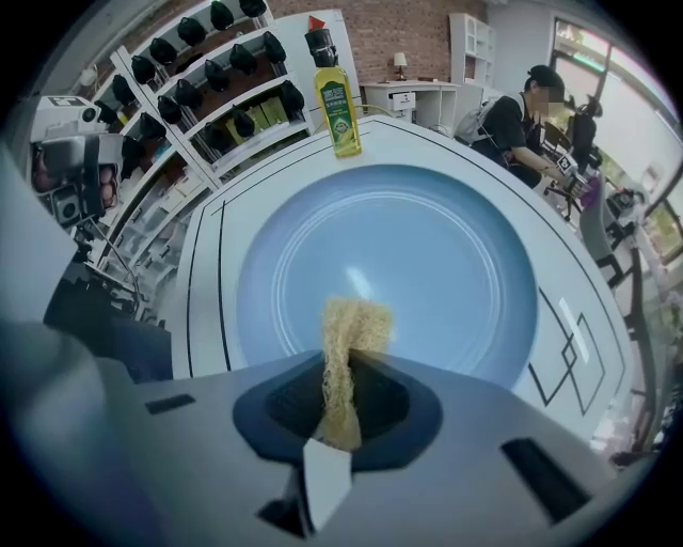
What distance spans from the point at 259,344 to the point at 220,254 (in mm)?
171

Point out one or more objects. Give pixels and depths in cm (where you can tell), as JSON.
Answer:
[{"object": "yellow dish soap bottle", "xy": [336, 98]}, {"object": "pale blue plate", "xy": [427, 255], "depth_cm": 13.5}]

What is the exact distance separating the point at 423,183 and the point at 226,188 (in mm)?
433

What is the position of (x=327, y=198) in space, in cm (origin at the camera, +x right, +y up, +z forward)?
(-1.6, 8.8, 18.6)

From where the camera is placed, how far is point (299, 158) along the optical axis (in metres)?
0.298

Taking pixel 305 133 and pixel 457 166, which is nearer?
pixel 457 166

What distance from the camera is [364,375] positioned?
7.8 cm

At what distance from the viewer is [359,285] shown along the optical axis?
141mm

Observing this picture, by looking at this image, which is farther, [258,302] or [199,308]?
[199,308]

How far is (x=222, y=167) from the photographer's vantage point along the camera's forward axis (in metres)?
1.092

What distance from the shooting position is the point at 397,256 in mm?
143

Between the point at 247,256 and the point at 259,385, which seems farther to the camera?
the point at 247,256

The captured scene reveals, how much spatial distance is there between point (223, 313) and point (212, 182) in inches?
63.82

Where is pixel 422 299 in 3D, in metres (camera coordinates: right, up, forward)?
(0.066, -0.024, 0.122)

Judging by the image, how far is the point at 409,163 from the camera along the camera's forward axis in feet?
0.693

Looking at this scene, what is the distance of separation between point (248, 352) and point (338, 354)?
0.090 meters

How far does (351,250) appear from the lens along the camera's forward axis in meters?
0.158

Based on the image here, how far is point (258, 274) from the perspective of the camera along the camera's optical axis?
0.161m
